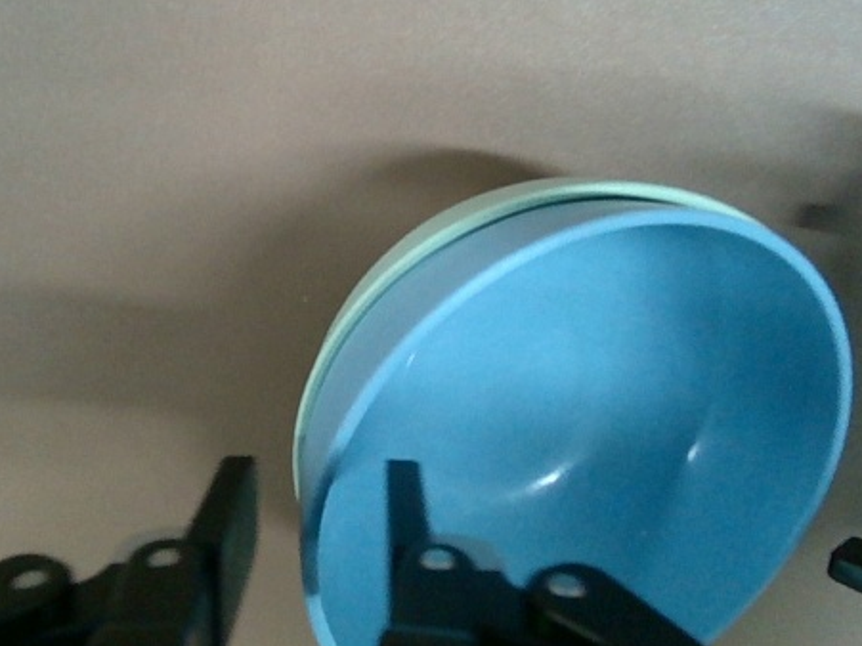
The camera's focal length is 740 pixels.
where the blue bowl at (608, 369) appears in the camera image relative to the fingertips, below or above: Above.
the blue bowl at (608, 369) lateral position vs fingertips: Right: 7.8 cm.
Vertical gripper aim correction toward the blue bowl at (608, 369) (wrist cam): Up.
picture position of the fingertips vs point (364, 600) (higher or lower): Higher.
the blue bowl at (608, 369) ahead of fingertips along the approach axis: 4.4 cm.
